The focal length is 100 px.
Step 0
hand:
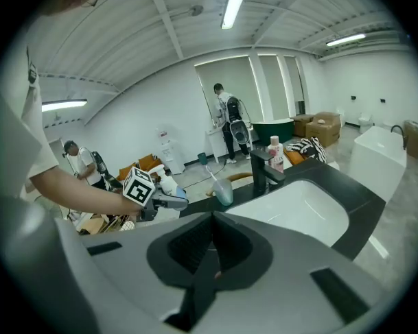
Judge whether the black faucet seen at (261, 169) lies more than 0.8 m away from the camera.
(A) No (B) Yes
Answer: A
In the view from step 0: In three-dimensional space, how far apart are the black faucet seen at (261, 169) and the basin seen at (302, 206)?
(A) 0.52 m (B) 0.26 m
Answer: B
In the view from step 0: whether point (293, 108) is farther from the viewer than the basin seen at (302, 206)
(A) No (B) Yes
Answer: B
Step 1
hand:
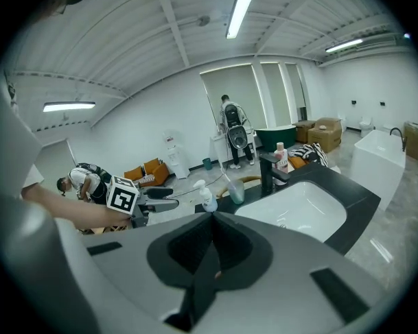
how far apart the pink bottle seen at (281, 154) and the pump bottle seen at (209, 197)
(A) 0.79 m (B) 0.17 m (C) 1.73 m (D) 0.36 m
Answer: D
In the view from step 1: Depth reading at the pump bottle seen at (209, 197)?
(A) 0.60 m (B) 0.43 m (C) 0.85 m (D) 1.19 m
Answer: B
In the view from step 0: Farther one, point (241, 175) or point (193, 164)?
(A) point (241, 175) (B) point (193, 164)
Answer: B
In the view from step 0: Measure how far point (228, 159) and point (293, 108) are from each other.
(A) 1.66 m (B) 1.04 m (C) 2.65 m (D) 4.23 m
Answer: C
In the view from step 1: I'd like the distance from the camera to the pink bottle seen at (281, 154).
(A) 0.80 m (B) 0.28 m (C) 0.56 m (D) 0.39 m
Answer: D
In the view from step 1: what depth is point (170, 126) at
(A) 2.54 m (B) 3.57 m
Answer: A
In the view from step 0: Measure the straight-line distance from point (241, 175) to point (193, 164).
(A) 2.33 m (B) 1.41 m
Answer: A
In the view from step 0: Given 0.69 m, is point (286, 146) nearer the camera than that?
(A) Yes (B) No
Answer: B
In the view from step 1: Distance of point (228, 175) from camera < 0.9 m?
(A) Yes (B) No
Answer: B
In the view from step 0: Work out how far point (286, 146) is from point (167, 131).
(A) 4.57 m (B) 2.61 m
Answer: B
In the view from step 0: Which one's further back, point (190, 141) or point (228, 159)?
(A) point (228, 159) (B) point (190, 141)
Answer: B
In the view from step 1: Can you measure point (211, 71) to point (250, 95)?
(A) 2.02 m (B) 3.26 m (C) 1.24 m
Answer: C
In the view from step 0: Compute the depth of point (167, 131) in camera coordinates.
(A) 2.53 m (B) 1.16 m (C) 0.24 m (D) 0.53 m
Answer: A
